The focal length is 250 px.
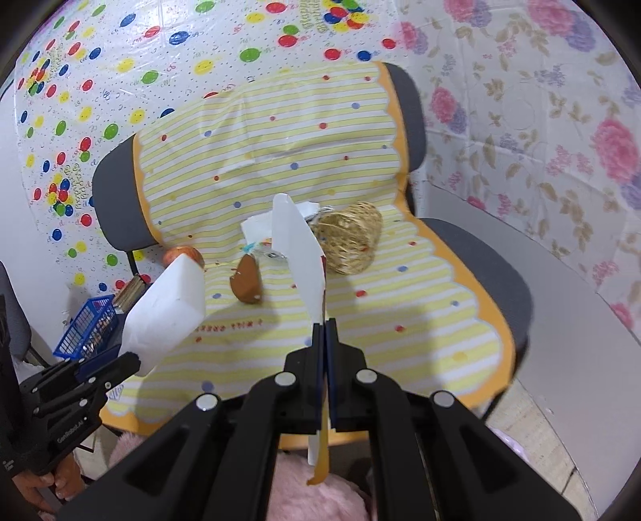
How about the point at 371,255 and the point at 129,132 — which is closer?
the point at 371,255

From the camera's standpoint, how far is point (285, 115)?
403 mm

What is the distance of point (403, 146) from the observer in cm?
42.7

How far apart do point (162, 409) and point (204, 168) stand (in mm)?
419

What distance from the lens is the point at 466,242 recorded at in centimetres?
35.9

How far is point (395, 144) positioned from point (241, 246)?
38.6 centimetres

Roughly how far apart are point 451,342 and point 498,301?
3.64 inches

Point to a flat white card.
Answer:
(298, 248)

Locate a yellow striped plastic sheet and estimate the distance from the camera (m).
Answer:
(360,312), 0.301 m

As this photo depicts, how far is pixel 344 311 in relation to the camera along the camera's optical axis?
0.307m

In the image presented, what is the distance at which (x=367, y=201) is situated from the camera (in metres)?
0.501

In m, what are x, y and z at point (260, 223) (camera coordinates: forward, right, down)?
(0.488, -0.121, -0.097)

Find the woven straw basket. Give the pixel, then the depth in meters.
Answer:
(349, 239), 0.341 meters

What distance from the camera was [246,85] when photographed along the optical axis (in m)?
0.386

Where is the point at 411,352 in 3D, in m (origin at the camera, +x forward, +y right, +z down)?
(0.238, 0.097, 0.087)

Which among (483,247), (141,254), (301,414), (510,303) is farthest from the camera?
(141,254)

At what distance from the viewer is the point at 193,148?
0.399 meters

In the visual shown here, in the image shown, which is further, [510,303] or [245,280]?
[245,280]

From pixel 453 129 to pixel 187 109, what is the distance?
2.191 ft

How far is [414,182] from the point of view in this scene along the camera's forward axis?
771mm
